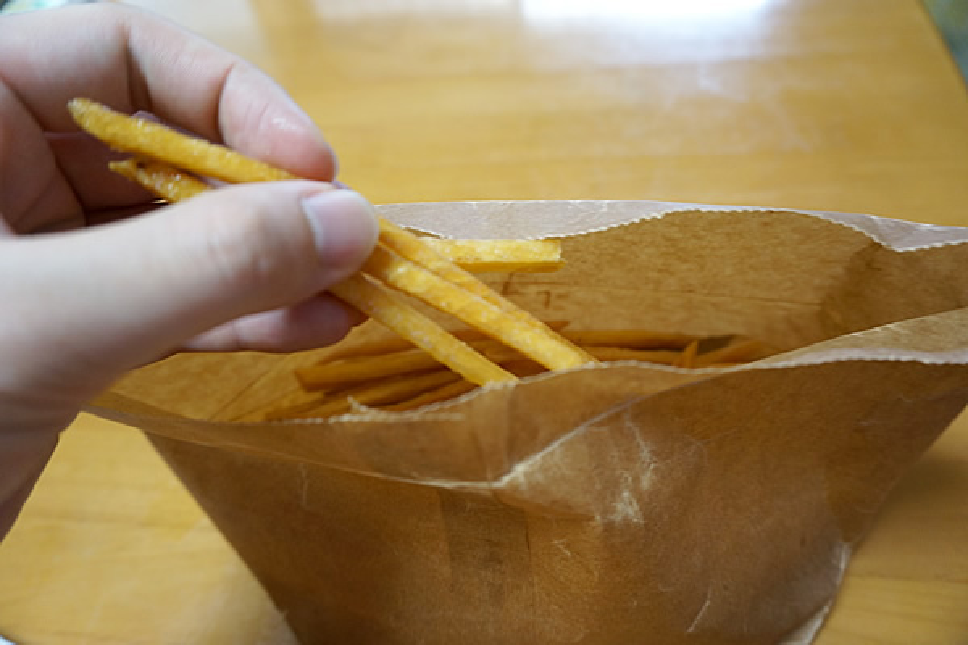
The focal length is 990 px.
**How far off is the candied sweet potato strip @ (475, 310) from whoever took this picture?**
The depth is 18.5 cm.

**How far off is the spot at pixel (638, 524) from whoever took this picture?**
The depth is 19.0 cm.

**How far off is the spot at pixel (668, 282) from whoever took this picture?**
The depth is 23.6 cm.

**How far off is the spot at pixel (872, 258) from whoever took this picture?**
The depth is 20.9 cm.

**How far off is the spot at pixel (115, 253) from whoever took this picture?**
The depth is 15.3 cm.

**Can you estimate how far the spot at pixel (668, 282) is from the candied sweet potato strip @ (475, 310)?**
The distance is about 6.8 cm.

